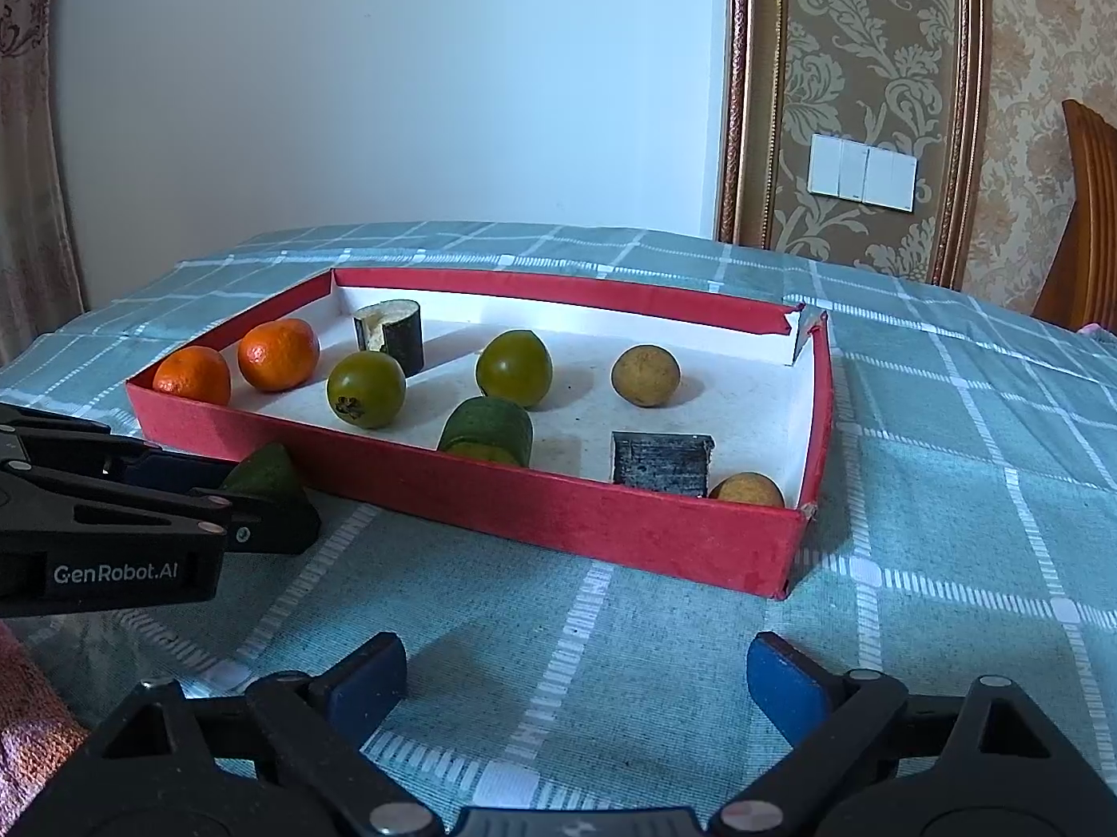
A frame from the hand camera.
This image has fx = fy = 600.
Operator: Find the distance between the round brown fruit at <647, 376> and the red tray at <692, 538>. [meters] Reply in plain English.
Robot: The round brown fruit at <647, 376> and the red tray at <692, 538> are 0.109 meters apart.
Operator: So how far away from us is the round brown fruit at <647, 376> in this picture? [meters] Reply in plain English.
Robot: Relative to the camera, the round brown fruit at <647, 376> sits at a depth of 0.257 meters.
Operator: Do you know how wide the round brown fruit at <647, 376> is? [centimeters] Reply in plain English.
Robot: For the round brown fruit at <647, 376>, the width is 2.8 centimeters.
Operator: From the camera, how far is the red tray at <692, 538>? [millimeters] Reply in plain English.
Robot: From the viewpoint of this photo, the red tray at <692, 538> is 171 millimeters away.
